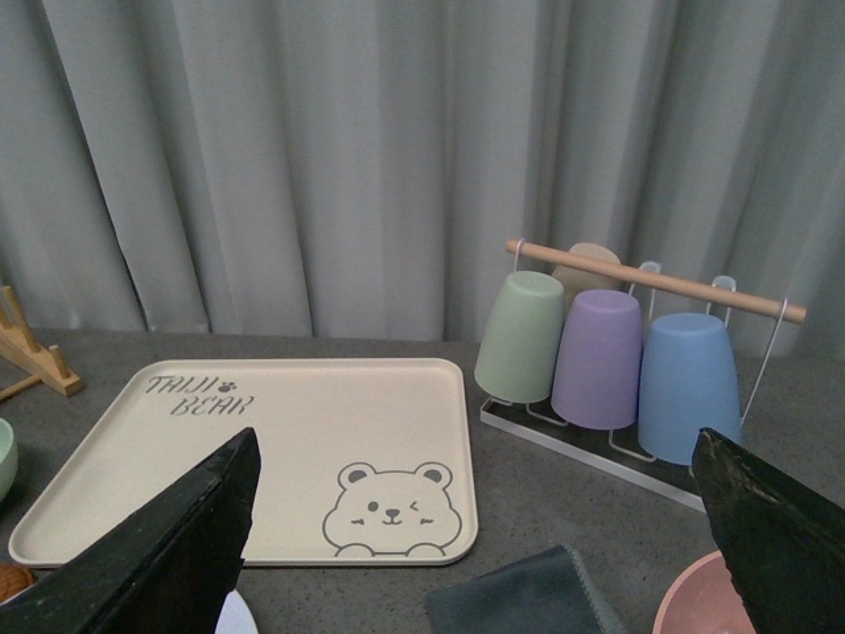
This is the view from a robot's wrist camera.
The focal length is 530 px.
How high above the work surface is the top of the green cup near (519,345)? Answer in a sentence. The top of the green cup near (519,345) is 163 mm above the work surface.
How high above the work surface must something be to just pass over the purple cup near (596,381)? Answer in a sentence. Measured up from the work surface, the highest point of the purple cup near (596,381) is at 162 mm.
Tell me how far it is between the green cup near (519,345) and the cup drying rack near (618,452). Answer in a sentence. The distance separating the green cup near (519,345) and the cup drying rack near (618,452) is roughly 144 mm.
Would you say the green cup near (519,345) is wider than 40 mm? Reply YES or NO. YES
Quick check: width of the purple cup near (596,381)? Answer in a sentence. To fit around the purple cup near (596,381), the fingers should spread 66 mm.
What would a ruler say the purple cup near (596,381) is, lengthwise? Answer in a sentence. Tip to tip, the purple cup near (596,381) measures about 119 mm.
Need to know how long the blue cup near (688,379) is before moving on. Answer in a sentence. In real life, the blue cup near (688,379) is about 117 mm long.
